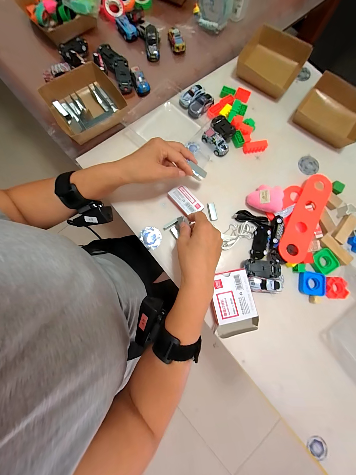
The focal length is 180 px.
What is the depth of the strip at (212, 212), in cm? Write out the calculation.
Endpoints: (210, 203), (214, 221)
Real size ≈ 3.7 cm
Size in the image = √((214 − 210)² + (221 − 203)²) = 18 px
Distance = focal length × real size ÷ size in the image = 180 × 3.7 ÷ 18 = 37.0 cm
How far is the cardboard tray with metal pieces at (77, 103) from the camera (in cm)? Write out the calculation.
Endpoints: (66, 72), (103, 132)
Real size ≈ 14.8 cm
Size in the image = √((103 − 66)² + (132 − 72)²) = 70 px
Distance = focal length × real size ÷ size in the image = 180 × 14.8 ÷ 70 = 38.1 cm
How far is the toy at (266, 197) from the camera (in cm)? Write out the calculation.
Endpoints: (245, 199), (282, 199)
Real size ≈ 7.4 cm
Size in the image = 282 − 245 = 37 px
Distance = focal length × real size ÷ size in the image = 180 × 7.4 ÷ 37 = 36.0 cm
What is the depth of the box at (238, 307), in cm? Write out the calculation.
Endpoints: (235, 269), (235, 335)
Real size ≈ 11.7 cm
Size in the image = 335 − 269 = 66 px
Distance = focal length × real size ÷ size in the image = 180 × 11.7 ÷ 66 = 31.9 cm
